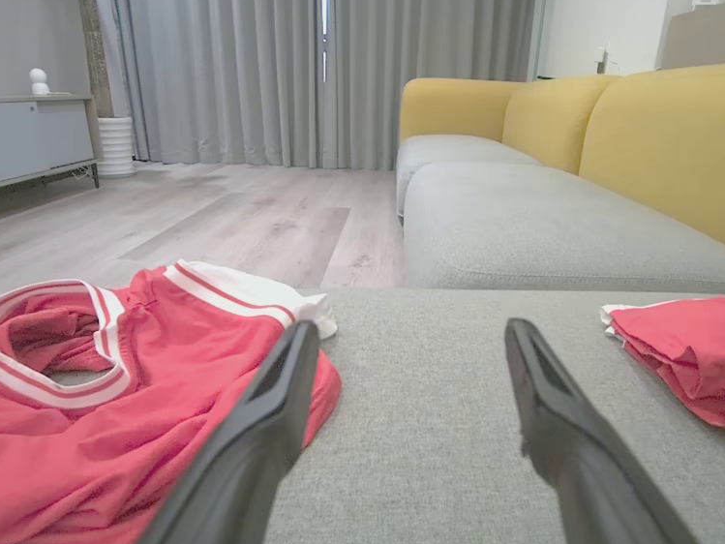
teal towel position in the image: teal towel not found
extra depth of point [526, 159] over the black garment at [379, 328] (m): not in frame
